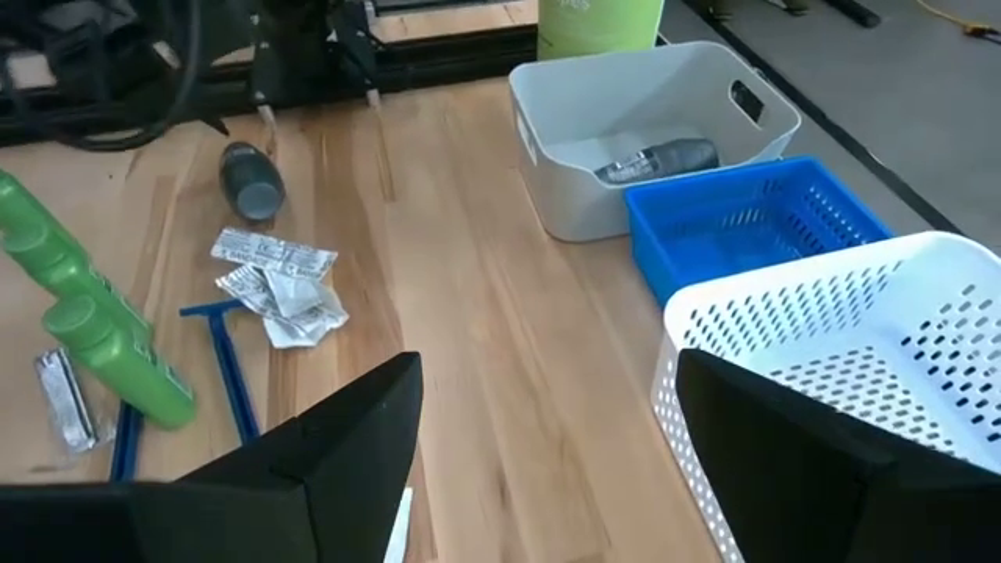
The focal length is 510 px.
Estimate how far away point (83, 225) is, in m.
0.41
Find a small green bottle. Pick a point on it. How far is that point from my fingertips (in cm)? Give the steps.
Where the fingertips would meet: at (559, 367), depth ≈ 10.9 cm
Small green bottle: at (105, 349), depth ≈ 24.5 cm
Forward = object depth − fingertip depth = 24.5 − 10.9 = 13.6 cm
Right of the fingertips ≈ -20.8 cm
Down from the fingertips ≈ 1.5 cm
Distance = √(forward² + right² + down²) = √(13.6² + (-20.8)² + 1.5²) = 24.9 cm
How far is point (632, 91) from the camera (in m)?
0.45
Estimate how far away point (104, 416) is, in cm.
30.6
